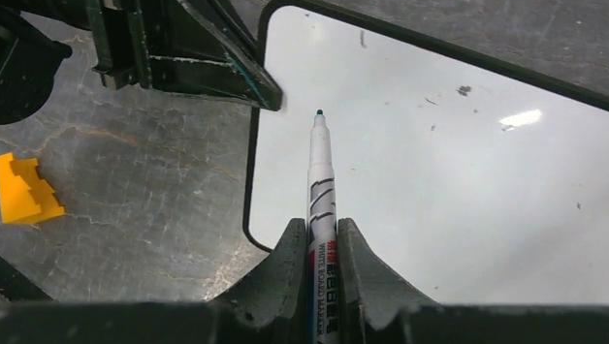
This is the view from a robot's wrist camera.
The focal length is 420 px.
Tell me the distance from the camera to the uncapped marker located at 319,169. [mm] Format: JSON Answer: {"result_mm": 152}
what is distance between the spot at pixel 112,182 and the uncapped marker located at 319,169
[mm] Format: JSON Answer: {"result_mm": 325}
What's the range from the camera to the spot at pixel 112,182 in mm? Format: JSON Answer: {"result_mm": 414}
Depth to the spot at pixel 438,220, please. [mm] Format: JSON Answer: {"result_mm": 270}
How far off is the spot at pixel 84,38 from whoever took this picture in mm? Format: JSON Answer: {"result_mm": 444}
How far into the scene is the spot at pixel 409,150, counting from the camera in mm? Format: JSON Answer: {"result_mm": 248}
